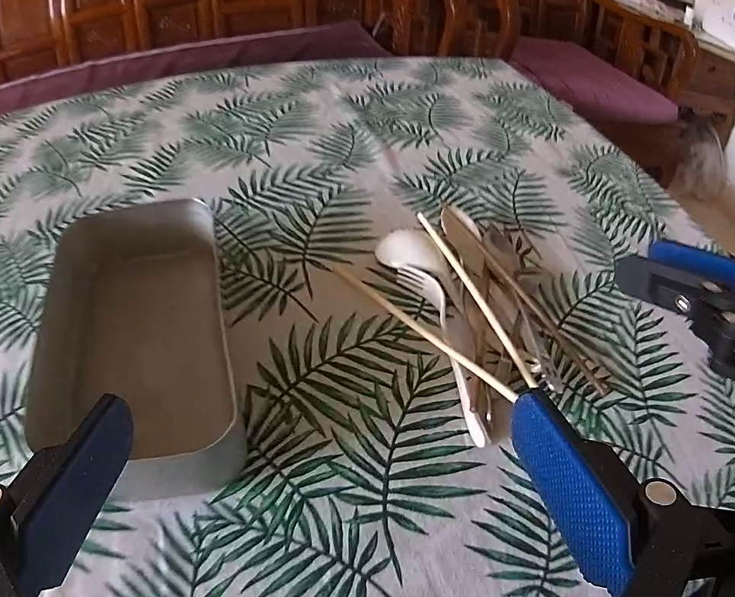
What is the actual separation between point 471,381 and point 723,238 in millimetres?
1639

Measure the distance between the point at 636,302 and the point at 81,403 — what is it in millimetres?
442

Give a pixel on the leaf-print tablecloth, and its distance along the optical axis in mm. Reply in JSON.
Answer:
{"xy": [346, 515], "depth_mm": 239}

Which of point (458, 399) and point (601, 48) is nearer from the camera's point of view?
point (458, 399)

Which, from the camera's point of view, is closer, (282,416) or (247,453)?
(247,453)

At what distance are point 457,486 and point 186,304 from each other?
0.226 metres

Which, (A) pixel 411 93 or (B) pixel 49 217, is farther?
(A) pixel 411 93

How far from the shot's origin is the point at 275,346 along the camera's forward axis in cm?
31.3

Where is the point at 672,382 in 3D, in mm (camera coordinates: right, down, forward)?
(242, 70, 310)

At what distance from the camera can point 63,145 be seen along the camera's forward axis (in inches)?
19.01

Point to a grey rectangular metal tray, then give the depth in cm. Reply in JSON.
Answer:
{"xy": [137, 340], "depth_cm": 30.0}

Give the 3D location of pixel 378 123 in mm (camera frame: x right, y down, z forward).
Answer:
(16, -212, 544)

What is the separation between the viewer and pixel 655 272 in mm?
173

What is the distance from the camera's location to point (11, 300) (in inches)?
12.25

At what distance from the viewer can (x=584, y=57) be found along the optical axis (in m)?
1.198

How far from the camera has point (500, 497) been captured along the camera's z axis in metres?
0.250

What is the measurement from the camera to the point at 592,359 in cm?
32.5

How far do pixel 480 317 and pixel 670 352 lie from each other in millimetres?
174

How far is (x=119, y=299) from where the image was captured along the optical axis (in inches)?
12.67
